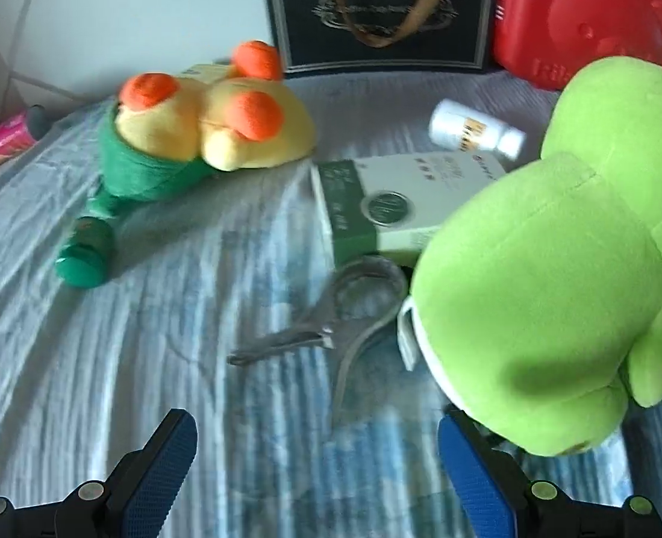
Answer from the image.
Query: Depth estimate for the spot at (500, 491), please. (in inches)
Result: Approximately 3 in
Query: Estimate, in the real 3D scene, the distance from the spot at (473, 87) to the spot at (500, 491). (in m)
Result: Approximately 0.45 m
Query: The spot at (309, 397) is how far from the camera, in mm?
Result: Approximately 188 mm
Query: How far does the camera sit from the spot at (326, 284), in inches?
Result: Approximately 9 in
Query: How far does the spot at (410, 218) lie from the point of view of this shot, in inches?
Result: Approximately 9 in
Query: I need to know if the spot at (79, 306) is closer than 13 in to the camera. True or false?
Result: True
